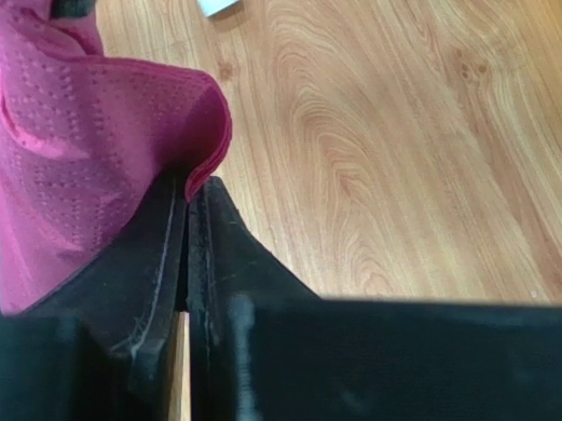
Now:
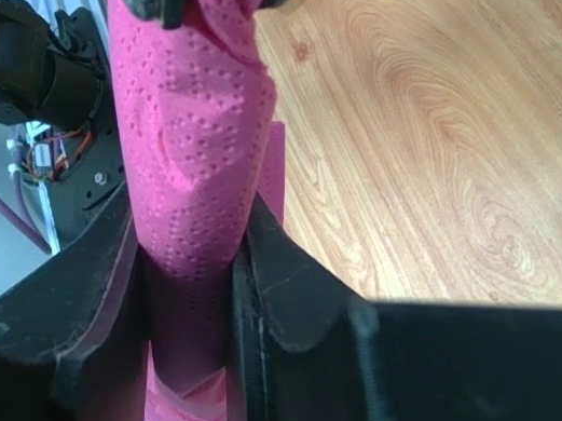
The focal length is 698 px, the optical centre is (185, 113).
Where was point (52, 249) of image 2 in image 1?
out of view
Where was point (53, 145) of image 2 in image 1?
out of view
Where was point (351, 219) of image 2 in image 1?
hidden
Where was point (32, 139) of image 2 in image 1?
out of view
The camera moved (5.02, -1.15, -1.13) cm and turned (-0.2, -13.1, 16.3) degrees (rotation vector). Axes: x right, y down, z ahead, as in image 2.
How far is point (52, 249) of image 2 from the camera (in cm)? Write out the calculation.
In image 1: out of view, so can't triangulate
Depth by eye ≈ 61.9 cm
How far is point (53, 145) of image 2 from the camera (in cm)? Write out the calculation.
In image 1: out of view, so can't triangulate
Depth by eye ≈ 64.7 cm
